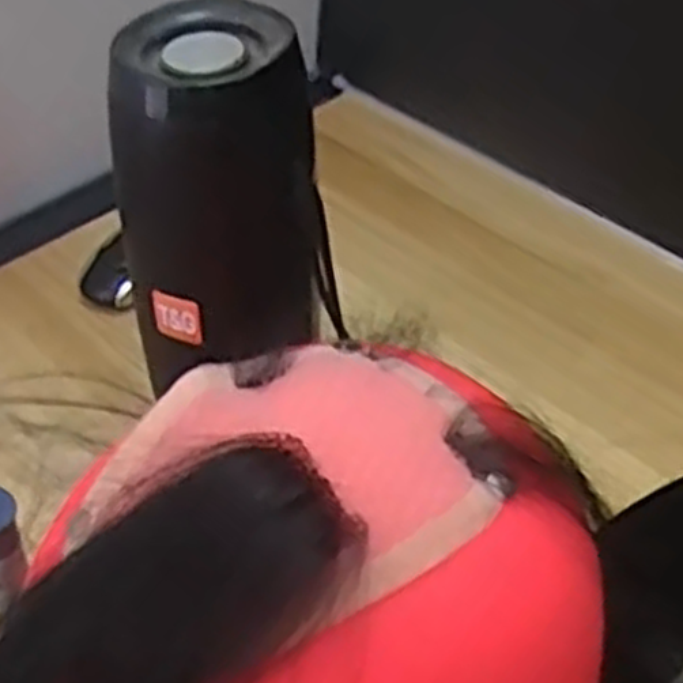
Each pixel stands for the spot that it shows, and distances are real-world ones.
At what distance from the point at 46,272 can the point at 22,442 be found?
10.7 centimetres

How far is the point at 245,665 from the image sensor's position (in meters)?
0.272

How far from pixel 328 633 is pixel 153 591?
0.157ft

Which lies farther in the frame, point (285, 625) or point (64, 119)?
point (64, 119)

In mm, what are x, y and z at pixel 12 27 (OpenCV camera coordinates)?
(-148, -141, 489)

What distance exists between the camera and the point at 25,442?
0.470 metres

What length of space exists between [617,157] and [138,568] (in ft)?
1.346

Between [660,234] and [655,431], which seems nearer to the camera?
[655,431]

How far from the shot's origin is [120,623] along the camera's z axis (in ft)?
0.922

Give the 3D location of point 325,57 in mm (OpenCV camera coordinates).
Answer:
(-11, -171, 680)

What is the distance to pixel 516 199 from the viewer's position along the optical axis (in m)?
0.613

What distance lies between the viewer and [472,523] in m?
0.298

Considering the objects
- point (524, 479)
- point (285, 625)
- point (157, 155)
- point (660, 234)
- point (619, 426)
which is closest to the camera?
point (285, 625)

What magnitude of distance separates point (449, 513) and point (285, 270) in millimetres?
119

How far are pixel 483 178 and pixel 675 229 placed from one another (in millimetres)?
106

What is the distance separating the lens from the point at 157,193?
36.8cm

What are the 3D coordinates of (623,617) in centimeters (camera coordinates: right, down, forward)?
(10.2, 10.1, 40.3)

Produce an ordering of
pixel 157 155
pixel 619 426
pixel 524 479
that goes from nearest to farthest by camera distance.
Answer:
pixel 524 479 → pixel 157 155 → pixel 619 426

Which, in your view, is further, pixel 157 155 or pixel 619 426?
pixel 619 426

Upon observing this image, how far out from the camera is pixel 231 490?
0.282 meters

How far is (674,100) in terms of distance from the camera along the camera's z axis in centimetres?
60.2

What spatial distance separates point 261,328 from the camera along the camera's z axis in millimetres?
384

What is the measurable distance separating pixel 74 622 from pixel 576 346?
29.5 cm
